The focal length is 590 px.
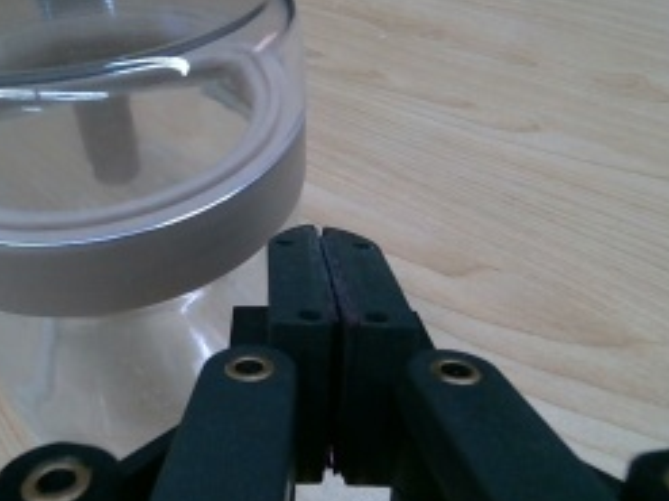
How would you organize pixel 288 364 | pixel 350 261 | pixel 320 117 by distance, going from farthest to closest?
1. pixel 320 117
2. pixel 350 261
3. pixel 288 364

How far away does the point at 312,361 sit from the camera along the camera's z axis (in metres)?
0.078

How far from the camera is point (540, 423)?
65mm

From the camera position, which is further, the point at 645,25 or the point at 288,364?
the point at 645,25

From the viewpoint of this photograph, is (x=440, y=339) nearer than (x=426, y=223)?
Yes

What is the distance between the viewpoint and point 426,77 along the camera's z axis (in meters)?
0.303

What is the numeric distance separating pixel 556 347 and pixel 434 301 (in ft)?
0.127

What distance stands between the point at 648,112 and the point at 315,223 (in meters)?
0.175

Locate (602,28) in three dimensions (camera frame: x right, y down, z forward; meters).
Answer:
(0.150, -0.126, 0.352)

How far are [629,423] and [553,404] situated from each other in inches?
0.79

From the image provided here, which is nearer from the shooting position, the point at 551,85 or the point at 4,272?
the point at 4,272

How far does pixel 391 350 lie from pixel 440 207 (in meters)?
0.161

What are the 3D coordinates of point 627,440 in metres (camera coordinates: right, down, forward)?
(0.079, 0.052, 0.169)

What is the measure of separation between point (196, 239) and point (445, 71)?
250 mm

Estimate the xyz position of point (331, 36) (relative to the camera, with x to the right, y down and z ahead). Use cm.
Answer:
(-0.2, -11.9, 33.1)

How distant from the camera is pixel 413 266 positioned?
0.687 feet

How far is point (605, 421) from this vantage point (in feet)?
0.564

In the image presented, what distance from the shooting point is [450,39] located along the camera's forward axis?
1.099 ft

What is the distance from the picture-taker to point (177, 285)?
0.081m

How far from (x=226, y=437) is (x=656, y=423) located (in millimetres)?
154

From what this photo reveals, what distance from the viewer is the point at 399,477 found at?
7.7cm

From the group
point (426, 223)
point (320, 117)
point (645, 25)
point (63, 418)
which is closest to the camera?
point (63, 418)

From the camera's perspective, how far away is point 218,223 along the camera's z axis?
0.090 metres
